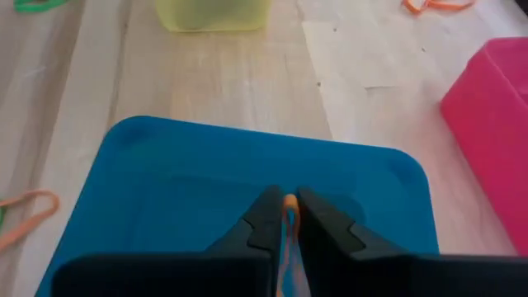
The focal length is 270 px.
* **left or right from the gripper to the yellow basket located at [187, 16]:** left
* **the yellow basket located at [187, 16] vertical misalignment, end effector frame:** up 9 centimetres
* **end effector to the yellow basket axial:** 20 centimetres
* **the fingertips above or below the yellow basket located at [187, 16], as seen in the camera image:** below
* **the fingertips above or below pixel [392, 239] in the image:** above
